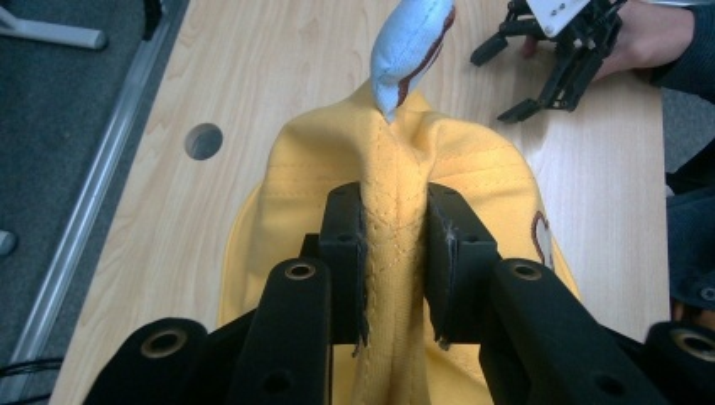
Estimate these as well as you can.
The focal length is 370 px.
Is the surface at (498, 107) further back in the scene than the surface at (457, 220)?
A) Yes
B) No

A) Yes

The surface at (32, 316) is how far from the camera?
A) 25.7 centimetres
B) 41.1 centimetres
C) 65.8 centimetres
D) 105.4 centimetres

D) 105.4 centimetres

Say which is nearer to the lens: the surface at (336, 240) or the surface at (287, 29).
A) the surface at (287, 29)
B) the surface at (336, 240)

B) the surface at (336, 240)

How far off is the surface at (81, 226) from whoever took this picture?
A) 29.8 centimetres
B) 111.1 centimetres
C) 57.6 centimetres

B) 111.1 centimetres

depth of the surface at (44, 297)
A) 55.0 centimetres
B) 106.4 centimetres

B) 106.4 centimetres

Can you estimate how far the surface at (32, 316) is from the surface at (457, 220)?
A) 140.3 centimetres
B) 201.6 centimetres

A) 140.3 centimetres

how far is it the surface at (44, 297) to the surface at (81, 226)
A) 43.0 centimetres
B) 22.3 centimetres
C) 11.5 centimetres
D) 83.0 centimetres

B) 22.3 centimetres

